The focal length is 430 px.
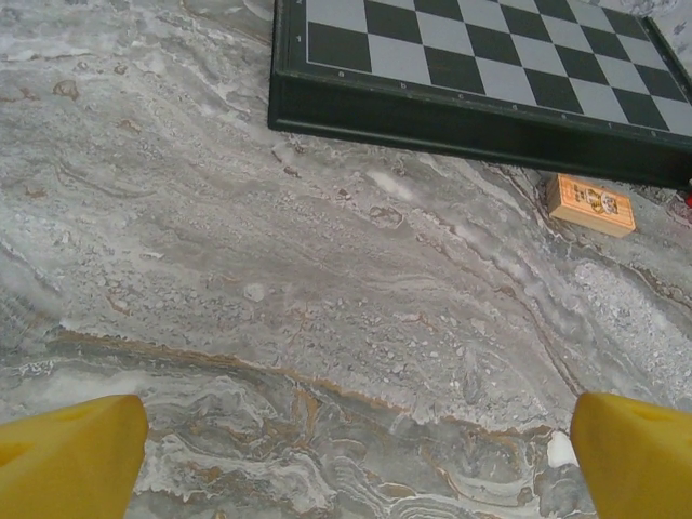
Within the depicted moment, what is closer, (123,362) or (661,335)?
(123,362)

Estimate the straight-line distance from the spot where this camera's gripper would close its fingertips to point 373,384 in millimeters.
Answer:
120

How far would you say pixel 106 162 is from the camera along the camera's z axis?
0.756 ft

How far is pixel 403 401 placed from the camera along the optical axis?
0.687ft

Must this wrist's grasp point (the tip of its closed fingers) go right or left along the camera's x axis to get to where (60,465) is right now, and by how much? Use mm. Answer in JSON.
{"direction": "left", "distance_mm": 49}

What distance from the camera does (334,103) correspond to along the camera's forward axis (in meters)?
0.261

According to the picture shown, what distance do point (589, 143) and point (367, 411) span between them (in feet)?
0.817

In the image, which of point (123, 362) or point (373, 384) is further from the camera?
point (373, 384)

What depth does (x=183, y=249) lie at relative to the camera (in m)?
0.218

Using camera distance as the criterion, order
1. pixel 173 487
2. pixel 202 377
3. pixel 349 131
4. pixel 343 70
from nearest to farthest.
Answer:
pixel 173 487
pixel 202 377
pixel 343 70
pixel 349 131

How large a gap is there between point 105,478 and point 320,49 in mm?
248

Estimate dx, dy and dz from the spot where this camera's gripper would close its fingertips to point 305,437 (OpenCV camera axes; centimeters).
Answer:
(-2.2, 4.5, 9.7)

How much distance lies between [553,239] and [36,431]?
0.293 metres

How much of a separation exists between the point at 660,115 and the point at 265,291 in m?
0.330

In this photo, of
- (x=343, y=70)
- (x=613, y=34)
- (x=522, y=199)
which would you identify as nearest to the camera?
(x=343, y=70)

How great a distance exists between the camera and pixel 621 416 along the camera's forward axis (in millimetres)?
77

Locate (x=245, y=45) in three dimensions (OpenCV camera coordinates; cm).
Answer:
(-7.6, -15.5, 30.4)

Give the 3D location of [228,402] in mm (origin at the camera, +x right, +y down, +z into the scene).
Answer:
(-55, 64, 189)

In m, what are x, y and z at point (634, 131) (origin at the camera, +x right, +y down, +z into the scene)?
(0.205, -0.093, 0.304)

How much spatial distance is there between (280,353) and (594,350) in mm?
187

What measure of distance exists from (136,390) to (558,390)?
0.706ft

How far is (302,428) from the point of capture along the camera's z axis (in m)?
0.192

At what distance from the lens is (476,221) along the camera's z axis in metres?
0.279

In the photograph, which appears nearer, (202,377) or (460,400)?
(202,377)

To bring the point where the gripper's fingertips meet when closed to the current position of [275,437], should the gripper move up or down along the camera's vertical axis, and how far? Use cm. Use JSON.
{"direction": "down", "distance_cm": 4.3}

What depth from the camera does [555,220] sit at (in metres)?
0.299

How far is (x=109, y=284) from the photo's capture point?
200 millimetres
